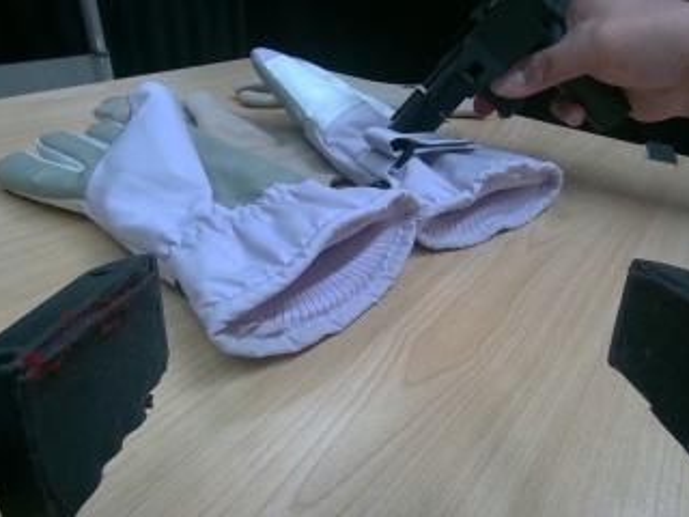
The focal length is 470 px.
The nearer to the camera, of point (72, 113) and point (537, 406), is point (537, 406).
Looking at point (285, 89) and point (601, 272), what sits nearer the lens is point (601, 272).
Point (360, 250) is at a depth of 204 millimetres.
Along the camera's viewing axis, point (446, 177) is 254 millimetres out.
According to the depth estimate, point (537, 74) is 264 millimetres from the camera.
